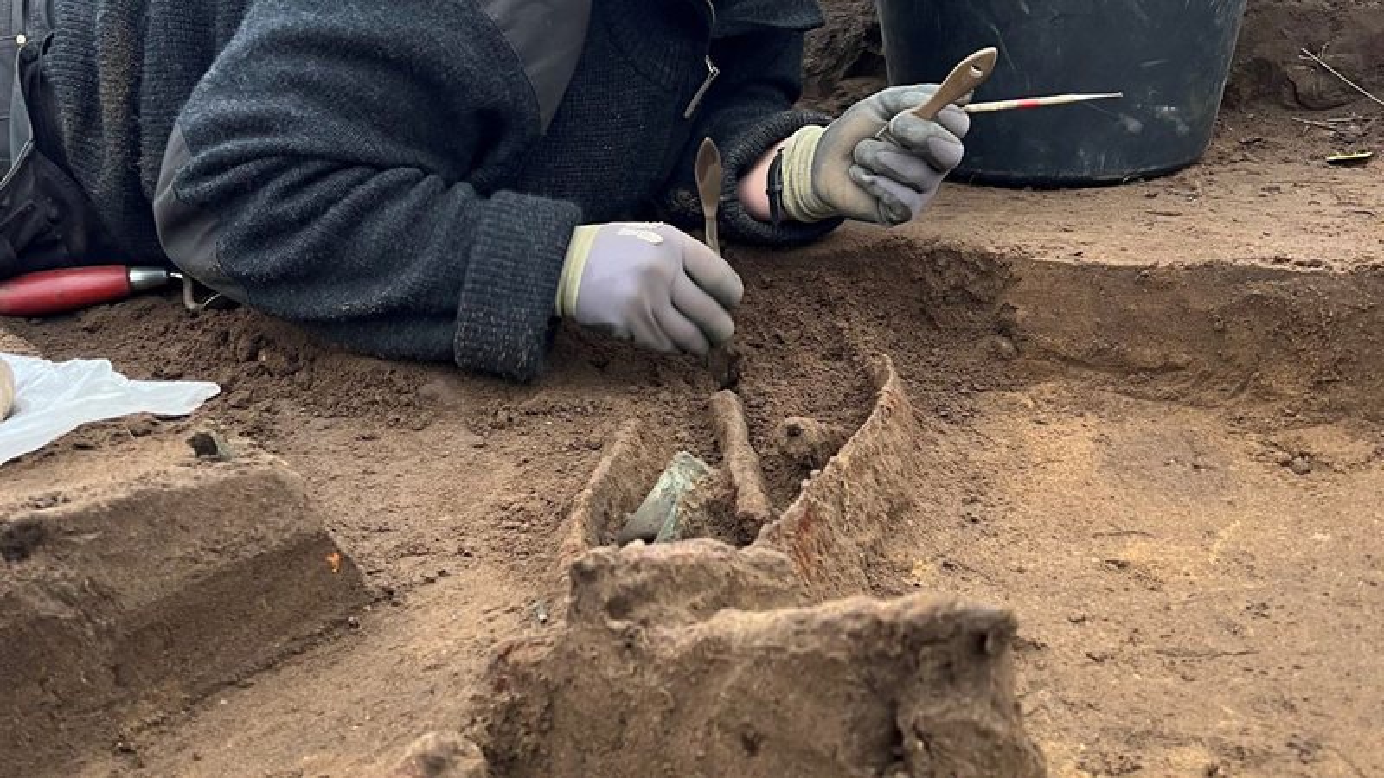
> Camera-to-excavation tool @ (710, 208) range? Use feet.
4.4 ft
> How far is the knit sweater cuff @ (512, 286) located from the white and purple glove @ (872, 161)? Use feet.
0.8 ft
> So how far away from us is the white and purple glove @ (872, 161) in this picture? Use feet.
4.3 ft
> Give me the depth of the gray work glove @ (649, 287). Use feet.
4.0 ft
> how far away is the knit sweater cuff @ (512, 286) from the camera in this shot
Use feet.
4.0 ft
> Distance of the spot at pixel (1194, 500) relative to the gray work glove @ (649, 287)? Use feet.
1.1 ft
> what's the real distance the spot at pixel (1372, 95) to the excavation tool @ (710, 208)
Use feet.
2.0 ft
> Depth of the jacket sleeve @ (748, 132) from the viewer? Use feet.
4.6 ft
